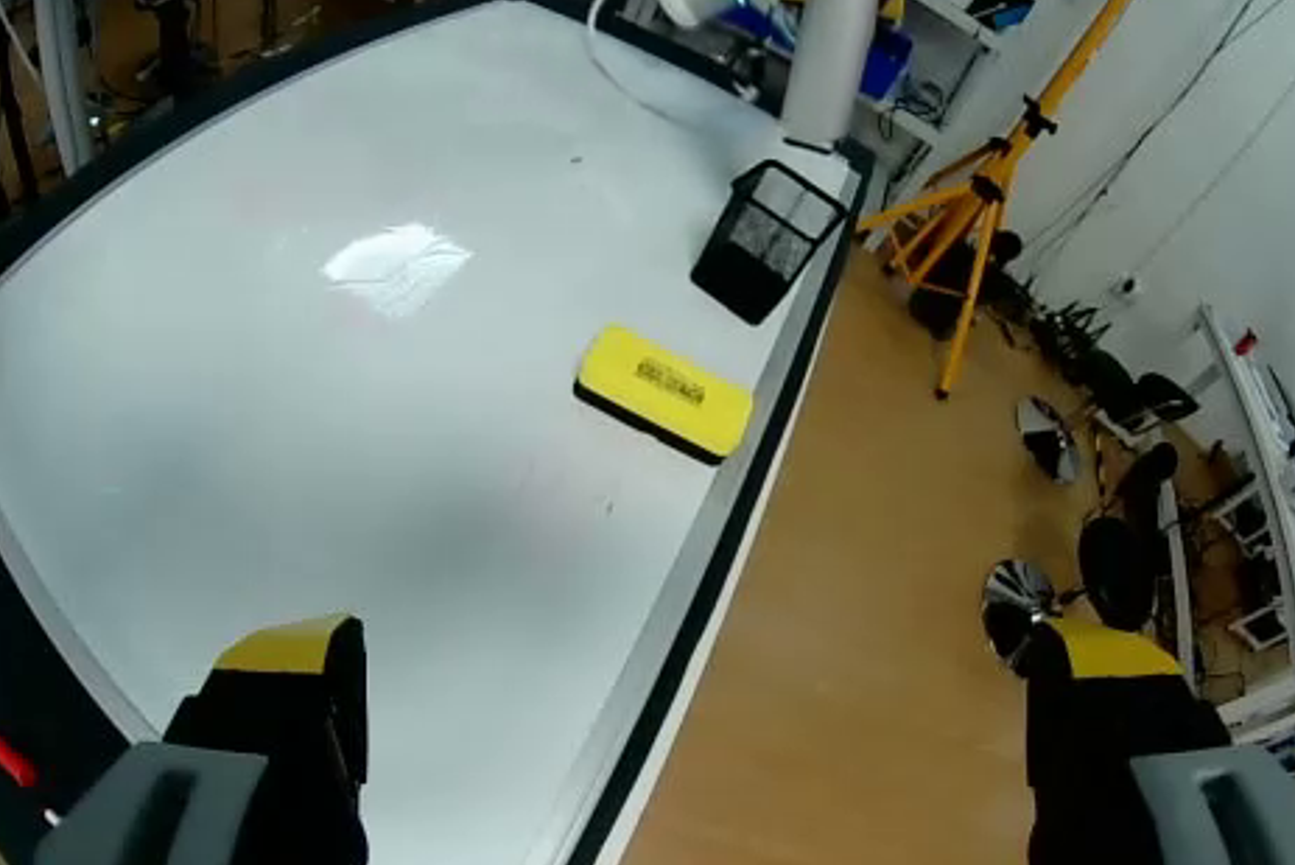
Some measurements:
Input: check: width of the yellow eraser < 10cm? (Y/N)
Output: Y.
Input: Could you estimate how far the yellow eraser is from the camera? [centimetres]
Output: About 36.5cm.
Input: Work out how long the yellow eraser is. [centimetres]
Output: About 11.1cm.
